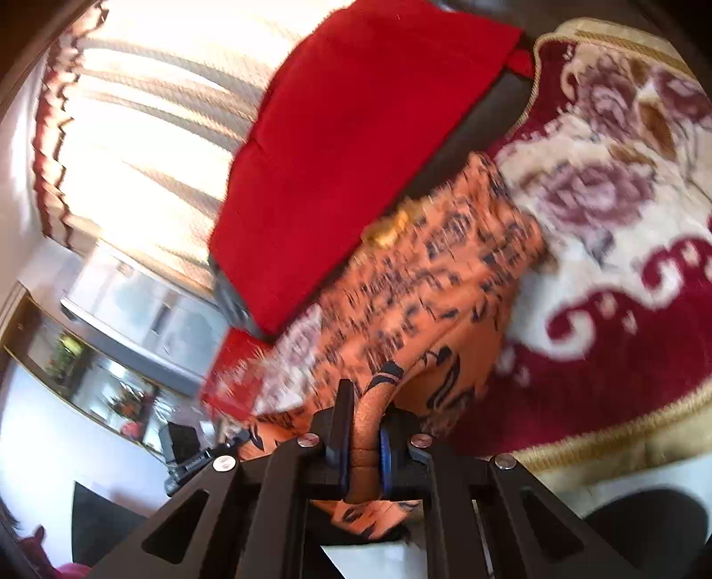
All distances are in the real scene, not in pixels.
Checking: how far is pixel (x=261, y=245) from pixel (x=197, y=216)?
approx. 56.5 centimetres
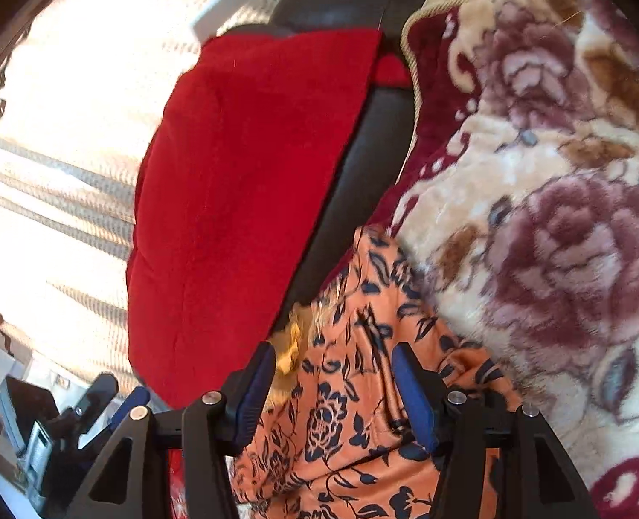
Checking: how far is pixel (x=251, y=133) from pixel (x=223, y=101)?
approx. 9.9 centimetres
